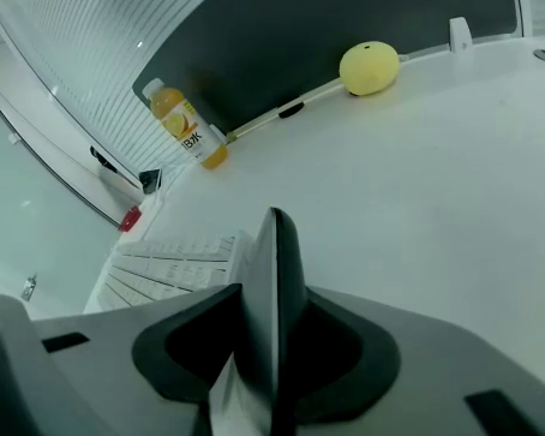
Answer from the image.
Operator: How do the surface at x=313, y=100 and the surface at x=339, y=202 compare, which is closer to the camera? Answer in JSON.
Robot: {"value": "surface at x=339, y=202"}
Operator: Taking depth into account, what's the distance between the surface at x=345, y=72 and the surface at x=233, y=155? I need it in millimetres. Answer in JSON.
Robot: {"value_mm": 228}
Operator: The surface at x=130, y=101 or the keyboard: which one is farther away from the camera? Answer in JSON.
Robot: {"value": "surface at x=130, y=101"}
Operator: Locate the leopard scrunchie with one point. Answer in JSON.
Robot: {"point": null}
